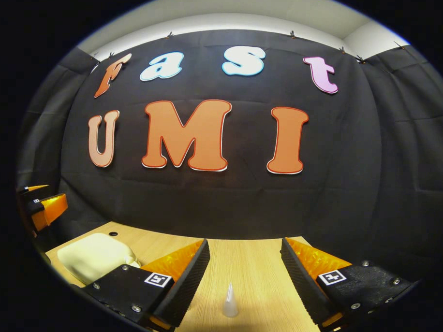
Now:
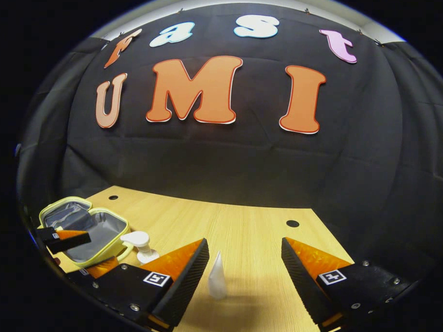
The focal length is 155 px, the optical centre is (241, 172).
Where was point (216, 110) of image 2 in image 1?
[209, 158]
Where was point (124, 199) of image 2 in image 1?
[123, 236]
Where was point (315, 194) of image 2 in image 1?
[303, 224]
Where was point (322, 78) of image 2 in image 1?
[305, 117]
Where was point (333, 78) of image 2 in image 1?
[315, 114]
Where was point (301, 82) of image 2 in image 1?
[286, 125]
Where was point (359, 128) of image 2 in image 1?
[340, 159]
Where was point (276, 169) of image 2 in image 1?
[266, 206]
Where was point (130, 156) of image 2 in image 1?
[127, 196]
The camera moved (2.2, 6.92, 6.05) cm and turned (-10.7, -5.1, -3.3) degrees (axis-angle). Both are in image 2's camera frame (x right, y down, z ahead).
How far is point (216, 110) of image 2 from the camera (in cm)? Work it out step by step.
In image 1: (209, 158)
Lens distortion: too large to triangulate
Depth ≈ 49.3 cm
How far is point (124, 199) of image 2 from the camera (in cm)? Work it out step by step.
In image 1: (123, 236)
Lens distortion: too large to triangulate
Depth ≈ 58.4 cm
